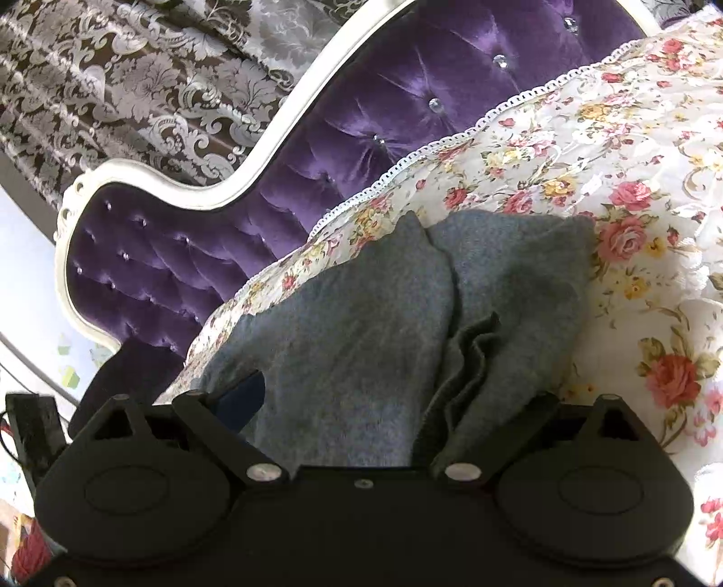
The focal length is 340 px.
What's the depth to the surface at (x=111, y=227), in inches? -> 23.5 inches.
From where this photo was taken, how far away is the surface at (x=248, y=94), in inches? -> 16.4 inches.
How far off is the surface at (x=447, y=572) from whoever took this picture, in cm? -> 3.5 centimetres.
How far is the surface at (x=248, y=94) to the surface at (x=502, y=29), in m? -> 0.361 metres.
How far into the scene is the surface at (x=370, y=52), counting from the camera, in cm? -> 31.7 centimetres.
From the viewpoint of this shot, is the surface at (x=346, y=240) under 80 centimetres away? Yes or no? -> Yes.
